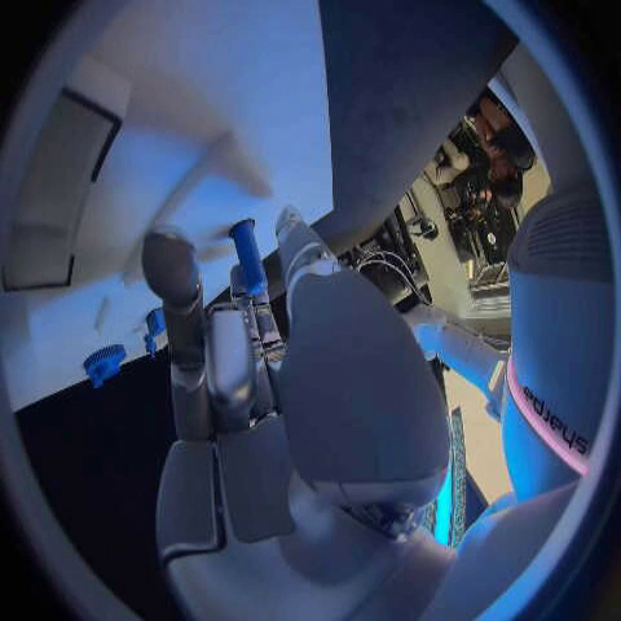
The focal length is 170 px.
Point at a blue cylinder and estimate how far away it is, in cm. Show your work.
Position in the image: (255, 278)
Endpoints: (240, 221), (256, 293)
Size in the image = sqrt((256 - 240)^2 + (293 - 221)^2) = 74 px
Physical size ≈ 4.7 cm
Distance from the camera = focal length * physical size / size in the image = 170 * 4.7 / 74 = 10.8 cm
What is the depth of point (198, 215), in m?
0.085
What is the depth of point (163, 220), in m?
0.070
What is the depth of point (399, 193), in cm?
28.4
